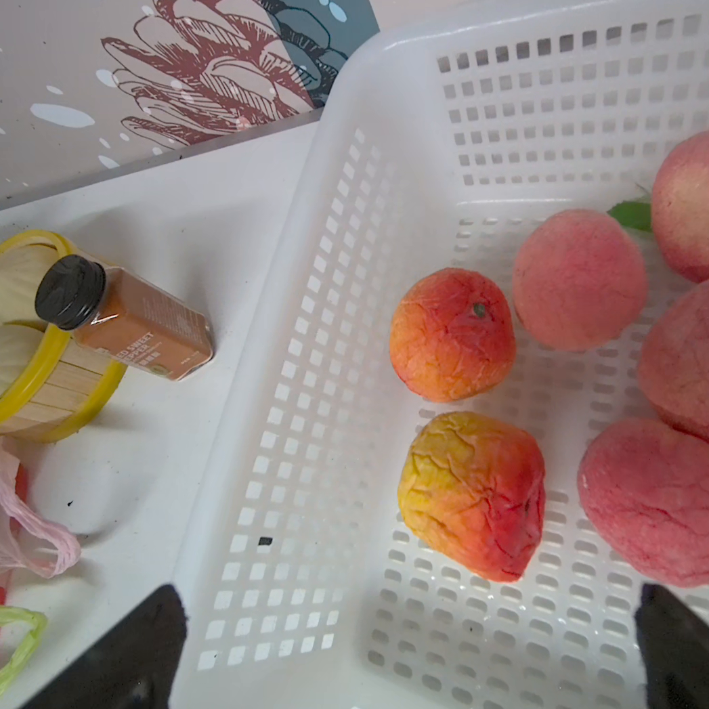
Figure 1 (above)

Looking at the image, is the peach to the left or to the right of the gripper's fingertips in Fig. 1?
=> right
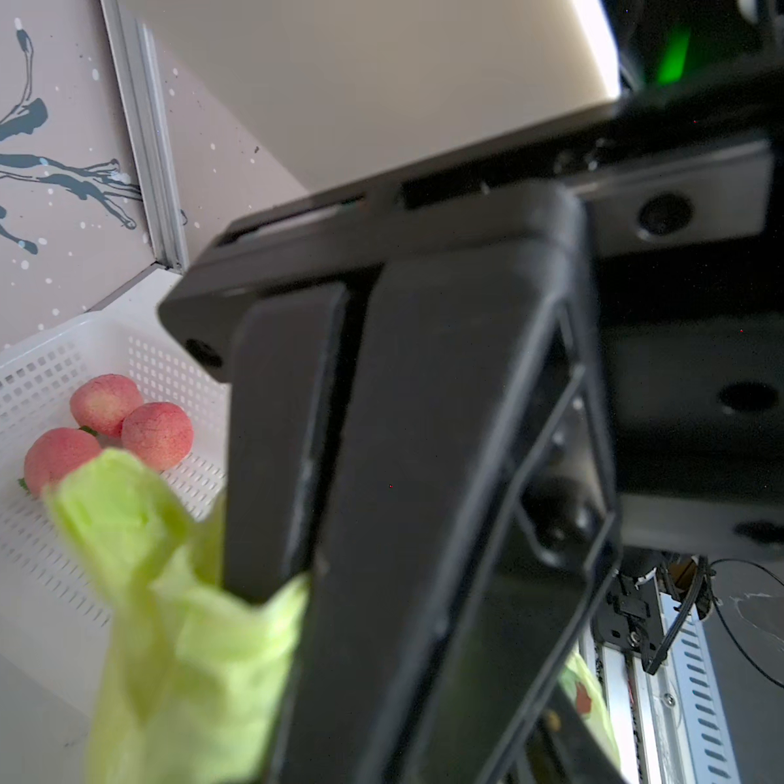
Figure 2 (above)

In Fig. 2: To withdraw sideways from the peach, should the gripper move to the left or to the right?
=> right
